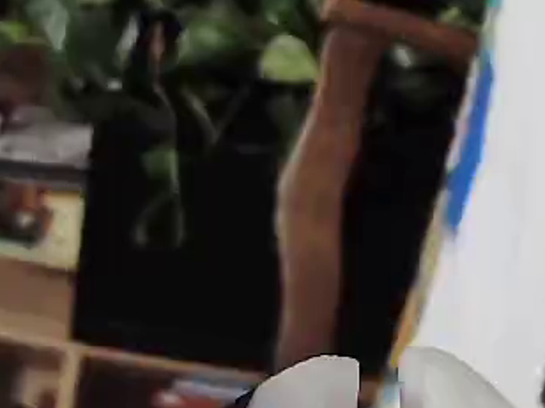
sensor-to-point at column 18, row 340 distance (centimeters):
140
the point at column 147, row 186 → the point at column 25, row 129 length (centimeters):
29
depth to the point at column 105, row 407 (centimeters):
150
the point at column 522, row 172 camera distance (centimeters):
51
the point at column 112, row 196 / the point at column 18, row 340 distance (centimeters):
35
